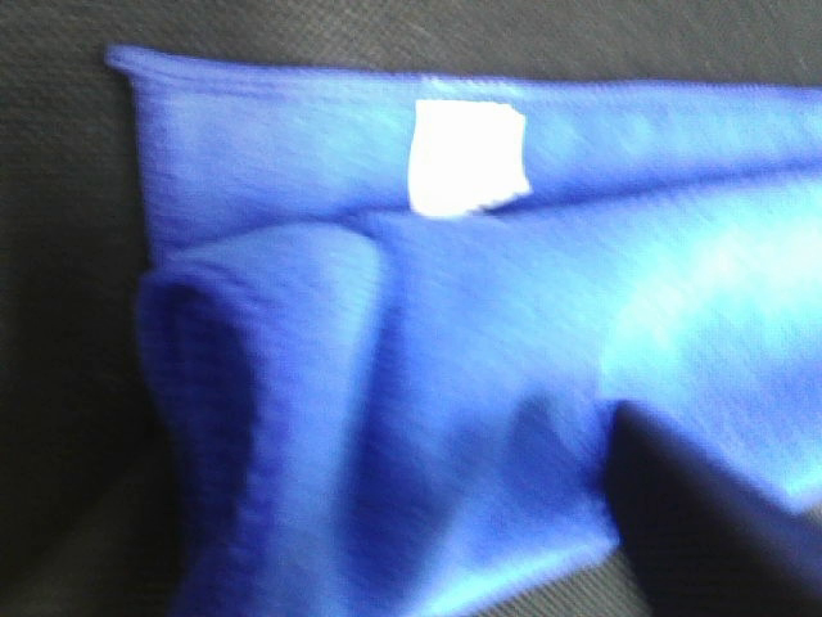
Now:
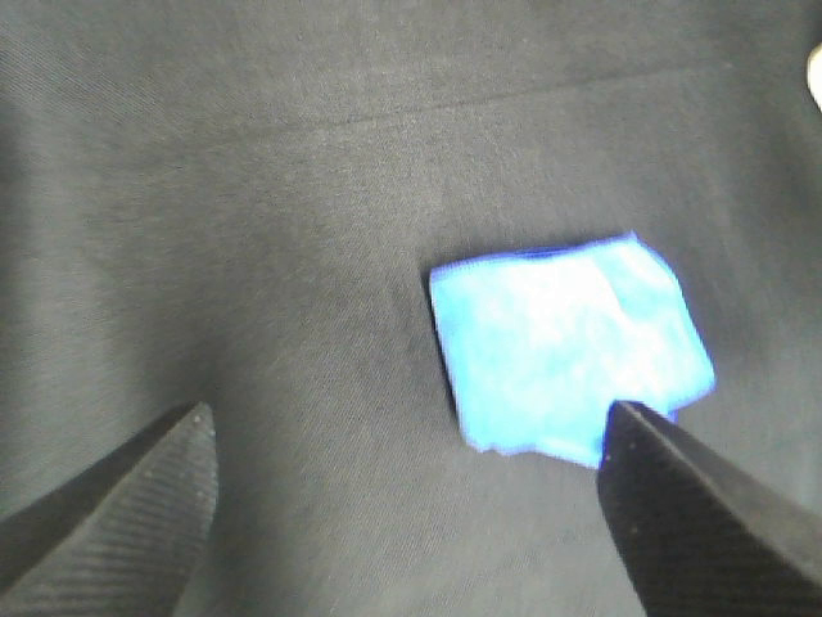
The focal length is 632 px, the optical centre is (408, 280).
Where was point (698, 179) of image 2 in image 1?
out of view
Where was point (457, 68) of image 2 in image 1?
out of view
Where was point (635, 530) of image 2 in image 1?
on the gripper
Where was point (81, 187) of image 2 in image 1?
out of view
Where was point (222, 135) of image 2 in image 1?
out of view
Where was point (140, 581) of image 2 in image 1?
on the gripper
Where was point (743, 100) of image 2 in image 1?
out of view
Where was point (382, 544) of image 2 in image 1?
out of view
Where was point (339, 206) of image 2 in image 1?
out of view
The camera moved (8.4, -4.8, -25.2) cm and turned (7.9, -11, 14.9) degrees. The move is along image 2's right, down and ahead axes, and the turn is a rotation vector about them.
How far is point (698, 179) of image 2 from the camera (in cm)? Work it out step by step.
In image 1: out of view, so can't triangulate
Depth ≈ 49.0 cm
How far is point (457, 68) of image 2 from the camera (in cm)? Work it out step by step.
In image 1: out of view, so can't triangulate
Depth ≈ 44.7 cm
